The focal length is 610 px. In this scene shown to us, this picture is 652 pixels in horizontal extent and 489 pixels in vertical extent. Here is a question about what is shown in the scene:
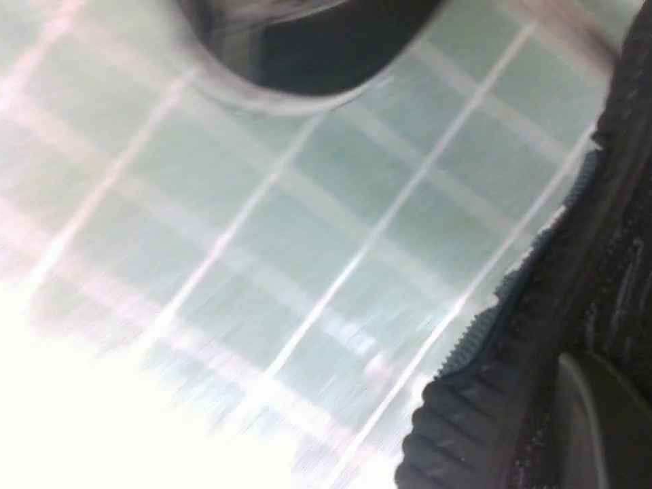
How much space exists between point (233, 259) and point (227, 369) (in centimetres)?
4.6

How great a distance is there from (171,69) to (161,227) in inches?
2.44

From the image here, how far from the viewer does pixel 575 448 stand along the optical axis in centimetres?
8.3

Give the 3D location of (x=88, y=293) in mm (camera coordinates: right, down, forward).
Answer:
(-94, 20, 249)

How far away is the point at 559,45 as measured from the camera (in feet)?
0.861

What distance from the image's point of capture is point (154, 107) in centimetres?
24.6

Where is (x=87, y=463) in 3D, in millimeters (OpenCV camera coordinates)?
(-96, 89, 255)

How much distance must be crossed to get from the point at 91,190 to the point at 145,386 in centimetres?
8.1

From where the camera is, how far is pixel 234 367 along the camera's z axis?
0.257 m

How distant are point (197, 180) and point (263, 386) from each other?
0.089 metres

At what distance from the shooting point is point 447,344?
0.873 feet

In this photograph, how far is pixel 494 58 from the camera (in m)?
0.260

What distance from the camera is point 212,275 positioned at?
0.254 m

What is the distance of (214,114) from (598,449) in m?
0.203

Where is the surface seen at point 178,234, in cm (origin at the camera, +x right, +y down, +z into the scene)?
(-5.9, -0.4, 25.1)

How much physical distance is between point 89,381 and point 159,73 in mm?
125

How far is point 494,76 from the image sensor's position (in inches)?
10.25

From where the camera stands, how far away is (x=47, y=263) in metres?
0.247
